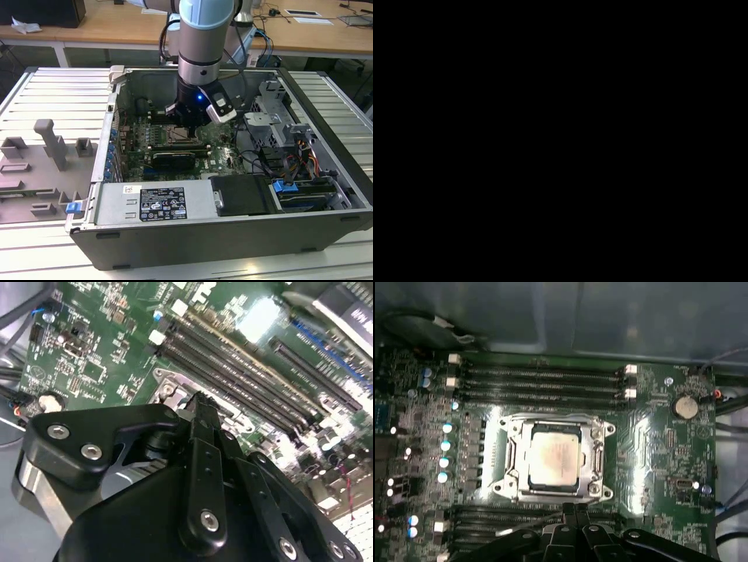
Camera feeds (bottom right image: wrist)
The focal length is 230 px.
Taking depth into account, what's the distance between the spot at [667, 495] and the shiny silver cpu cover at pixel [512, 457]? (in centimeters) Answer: I get 13.9 centimeters.
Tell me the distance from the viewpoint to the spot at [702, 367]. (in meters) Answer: Depth: 0.190 meters.
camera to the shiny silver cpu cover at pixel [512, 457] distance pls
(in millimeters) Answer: It's roughly 195 millimeters from the lens.
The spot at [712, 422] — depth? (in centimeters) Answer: Depth: 20.7 centimeters.
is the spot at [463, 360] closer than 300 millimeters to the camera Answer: yes
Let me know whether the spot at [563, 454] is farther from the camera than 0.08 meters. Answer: yes
